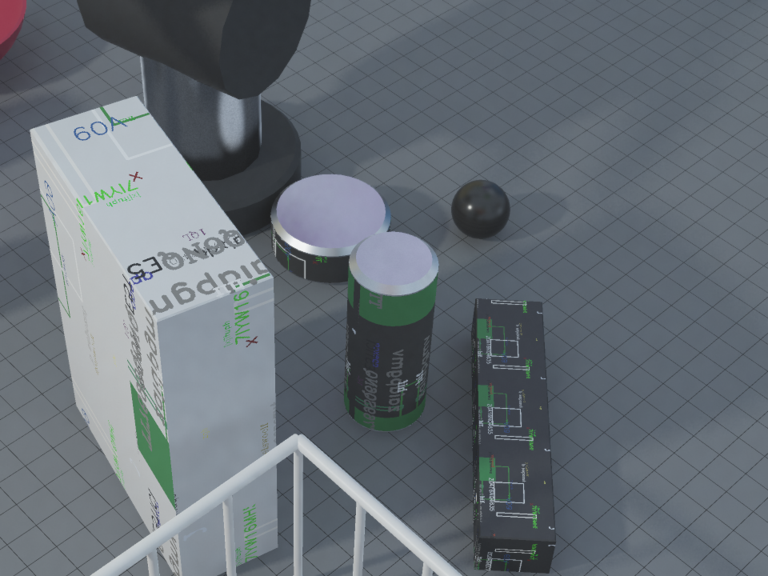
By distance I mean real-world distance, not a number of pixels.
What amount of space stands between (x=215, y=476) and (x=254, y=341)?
0.099 meters

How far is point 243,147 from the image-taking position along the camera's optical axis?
3.409ft

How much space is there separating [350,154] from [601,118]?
0.208m

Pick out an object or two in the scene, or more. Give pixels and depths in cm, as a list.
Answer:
- can (389, 330): 86.3 cm

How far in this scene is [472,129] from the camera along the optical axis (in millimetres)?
1154

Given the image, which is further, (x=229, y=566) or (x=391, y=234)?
(x=391, y=234)

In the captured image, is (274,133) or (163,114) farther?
(274,133)

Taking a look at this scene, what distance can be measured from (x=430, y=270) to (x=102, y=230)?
0.211m

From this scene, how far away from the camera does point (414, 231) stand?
3.506 feet

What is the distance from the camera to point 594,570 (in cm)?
87.0

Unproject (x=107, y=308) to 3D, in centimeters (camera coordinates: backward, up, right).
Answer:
(-76.3, -1.1, -14.5)

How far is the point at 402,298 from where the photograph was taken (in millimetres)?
844

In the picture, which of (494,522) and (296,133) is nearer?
(494,522)

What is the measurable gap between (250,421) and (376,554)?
0.148 metres

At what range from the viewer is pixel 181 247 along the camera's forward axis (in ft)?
2.354

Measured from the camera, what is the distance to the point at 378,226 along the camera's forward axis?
1020mm

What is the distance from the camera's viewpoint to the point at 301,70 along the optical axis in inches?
47.12

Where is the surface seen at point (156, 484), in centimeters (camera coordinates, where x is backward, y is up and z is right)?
(-81.0, -10.9, -12.6)
